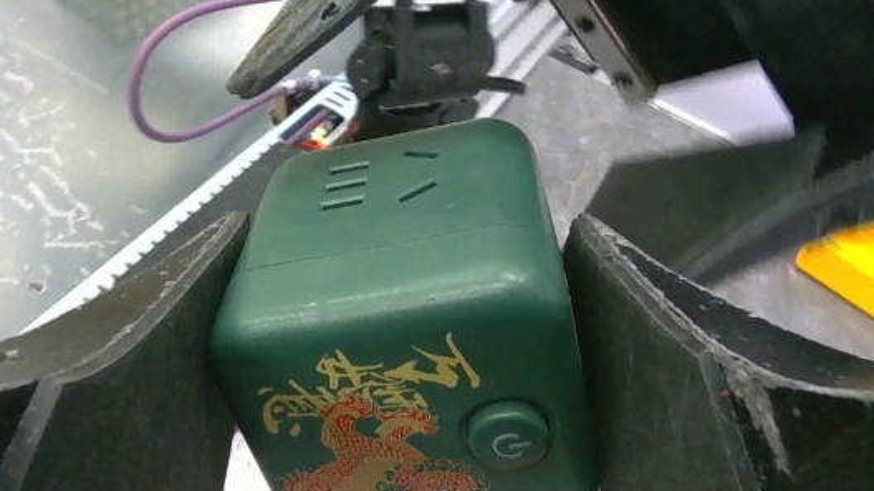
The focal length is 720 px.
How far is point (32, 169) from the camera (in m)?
0.488
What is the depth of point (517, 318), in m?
0.102
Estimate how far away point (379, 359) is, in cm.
10.5
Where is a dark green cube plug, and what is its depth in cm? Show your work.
Position in the image: (396, 349)
Edges: (216, 376), (570, 313)
Apparent size = sqrt((570 - 216)**2 + (376 - 313)**2) = 360 px
True size ~ 5.4 cm
Depth = focal length * true size / apparent size = 720 * 5.4 / 360 = 10.8 cm
